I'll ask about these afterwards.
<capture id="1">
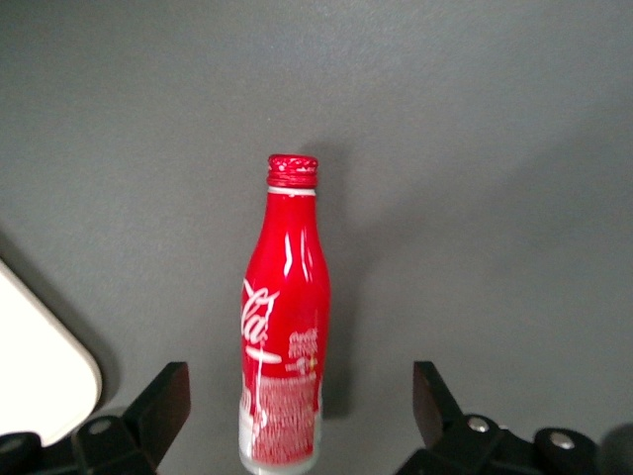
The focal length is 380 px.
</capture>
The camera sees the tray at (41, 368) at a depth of 25.3 cm.
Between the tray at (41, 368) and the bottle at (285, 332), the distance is 19.1 cm.
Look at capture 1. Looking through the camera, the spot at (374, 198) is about 23.4 cm away.
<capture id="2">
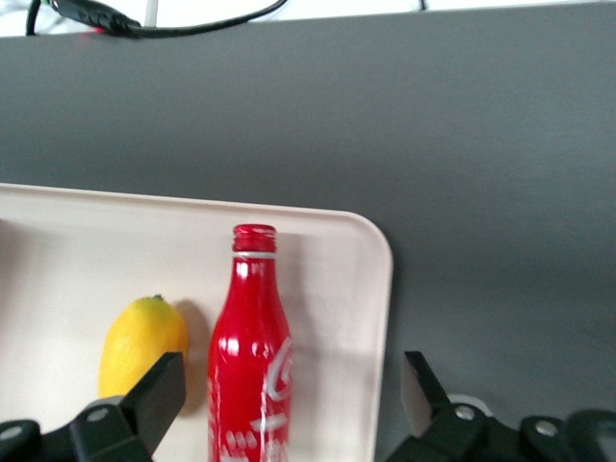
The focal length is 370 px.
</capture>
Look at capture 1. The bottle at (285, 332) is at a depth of 18.1 cm.
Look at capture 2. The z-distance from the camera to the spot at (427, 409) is 10.3 cm.
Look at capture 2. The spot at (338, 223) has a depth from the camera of 27.1 cm.
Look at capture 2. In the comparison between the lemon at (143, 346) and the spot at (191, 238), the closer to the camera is the lemon at (143, 346).
